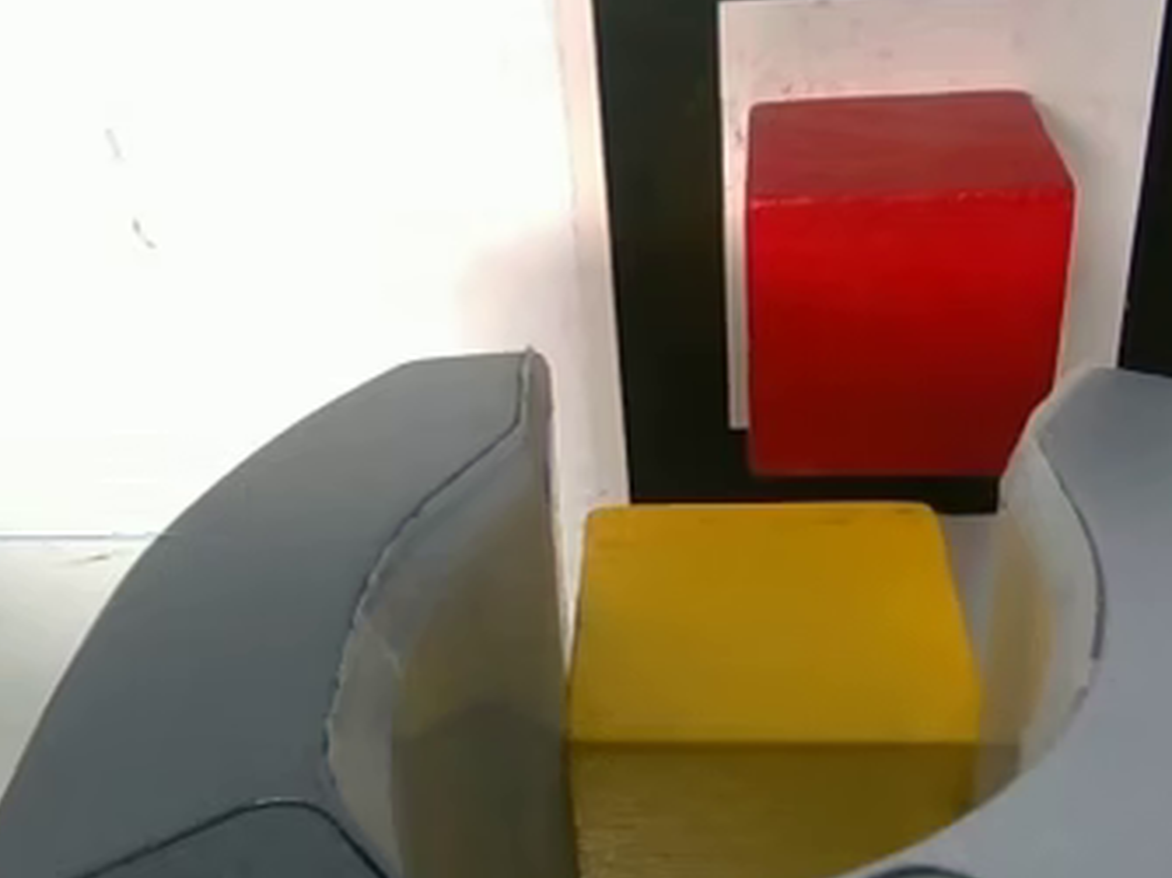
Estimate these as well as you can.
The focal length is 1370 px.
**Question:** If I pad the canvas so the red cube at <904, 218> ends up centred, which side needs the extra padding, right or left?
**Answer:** Right.

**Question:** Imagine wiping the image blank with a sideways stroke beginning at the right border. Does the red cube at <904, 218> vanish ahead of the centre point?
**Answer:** Yes.

